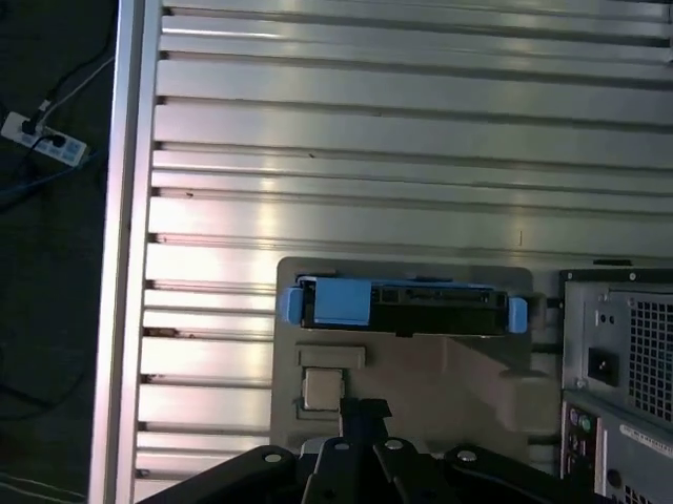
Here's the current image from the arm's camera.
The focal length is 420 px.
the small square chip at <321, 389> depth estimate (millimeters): 336
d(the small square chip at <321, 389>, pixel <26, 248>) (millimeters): 1230
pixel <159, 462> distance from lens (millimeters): 350
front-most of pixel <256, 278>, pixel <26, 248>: pixel <256, 278>
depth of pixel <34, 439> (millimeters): 1180
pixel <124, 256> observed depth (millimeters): 356
